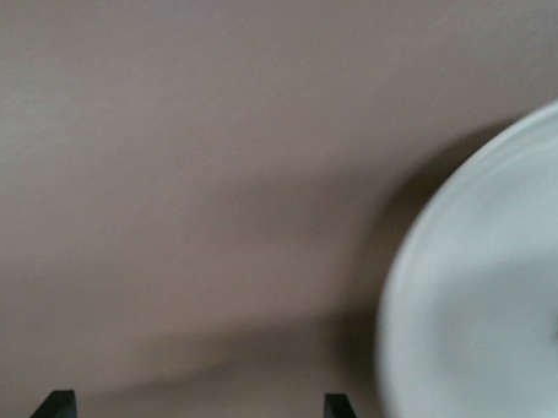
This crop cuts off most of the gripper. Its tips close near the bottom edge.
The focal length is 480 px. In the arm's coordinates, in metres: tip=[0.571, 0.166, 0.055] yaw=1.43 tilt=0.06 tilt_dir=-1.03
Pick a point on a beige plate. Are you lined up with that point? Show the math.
Beige plate: pixel (477, 308)
Where the gripper would land: (216, 343)
Gap right in the image ≈ 0.118 m
Gap up in the image ≈ 0.018 m
Image right, in the arm's axes = (cos(yaw), sin(yaw)) = (cos(1.43), sin(1.43)) = (0.140, 0.990)
Image up, in the arm's axes = (-sin(yaw), cos(yaw)) = (-0.990, 0.140)
Move = gap right × image right + gap up × image up = 0.118 × (0.140, 0.990) + 0.018 × (-0.990, 0.140) = (-0.001, 0.119) m
Goal = tip + move = (0.571, 0.166) + (-0.001, 0.119) = (0.570, 0.285) m
Length of the move = √((-0.001)² + 0.119²) = 0.119 m
Lined up (within 0.02 m)? 0.119 ≥ 0.02, so no
